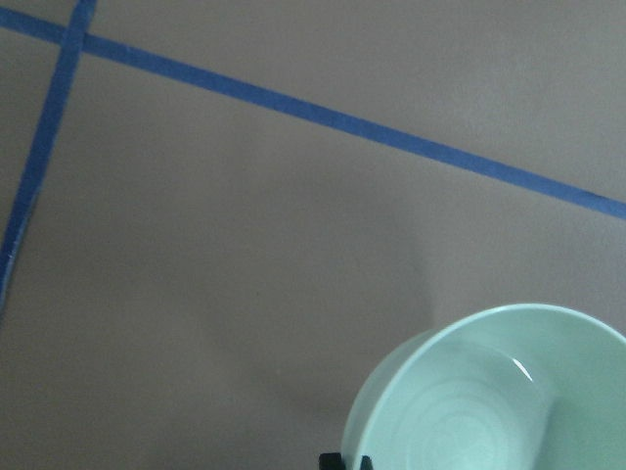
Prompt: From the camera, how far is point (x=34, y=240)?
Response: 222 mm

Prompt: Out of point (x=470, y=403) and point (x=404, y=156), which is closer in?
Response: Point (x=470, y=403)

Prompt: Does point (x=175, y=434) lie beyond 100 mm of the camera? (yes/no)
Response: Yes

Prompt: How far off is point (x=94, y=381) from point (x=404, y=156)?
Response: 199 mm

